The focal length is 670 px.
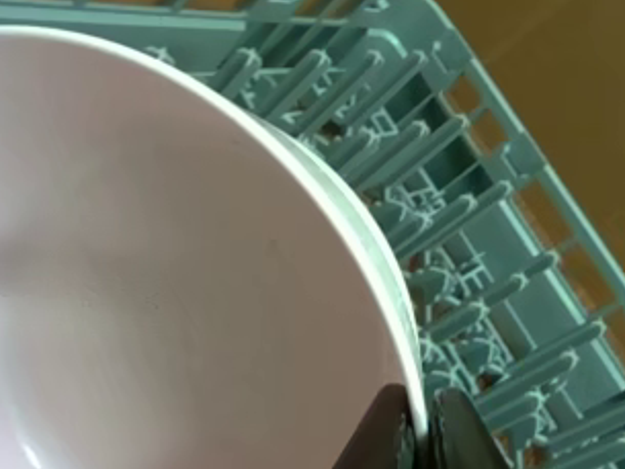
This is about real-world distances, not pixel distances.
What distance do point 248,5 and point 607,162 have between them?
36.2 centimetres

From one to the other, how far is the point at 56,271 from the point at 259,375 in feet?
0.17

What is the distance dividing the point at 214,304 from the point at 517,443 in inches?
12.29

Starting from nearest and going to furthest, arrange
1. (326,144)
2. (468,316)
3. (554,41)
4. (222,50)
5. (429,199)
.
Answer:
(222,50), (468,316), (326,144), (429,199), (554,41)

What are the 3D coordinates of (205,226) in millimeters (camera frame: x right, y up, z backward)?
(-21, 2, -141)

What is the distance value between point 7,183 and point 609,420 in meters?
0.37

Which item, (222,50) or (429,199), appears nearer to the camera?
(222,50)

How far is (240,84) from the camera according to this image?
1.312 ft

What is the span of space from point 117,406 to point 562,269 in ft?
1.18

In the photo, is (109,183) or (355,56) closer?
(109,183)

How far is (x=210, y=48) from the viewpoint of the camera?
0.38 m

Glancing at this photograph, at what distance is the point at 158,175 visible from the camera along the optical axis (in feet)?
0.46

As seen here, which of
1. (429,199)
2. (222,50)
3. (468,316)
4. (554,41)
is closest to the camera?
(222,50)

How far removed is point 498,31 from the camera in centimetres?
60.0

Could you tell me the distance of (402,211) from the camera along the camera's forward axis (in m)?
0.43

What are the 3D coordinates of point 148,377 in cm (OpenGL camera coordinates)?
(-3.6, -3.2, -16.0)

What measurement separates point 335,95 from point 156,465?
0.30m

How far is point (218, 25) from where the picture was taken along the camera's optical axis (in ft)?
1.20

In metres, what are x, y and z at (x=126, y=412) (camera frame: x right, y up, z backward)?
(-0.041, -0.040, -0.163)

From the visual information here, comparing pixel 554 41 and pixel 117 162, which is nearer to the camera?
pixel 117 162

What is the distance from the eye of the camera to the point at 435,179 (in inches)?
19.58

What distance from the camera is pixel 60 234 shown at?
156 millimetres

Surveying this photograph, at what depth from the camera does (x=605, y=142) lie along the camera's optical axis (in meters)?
0.56
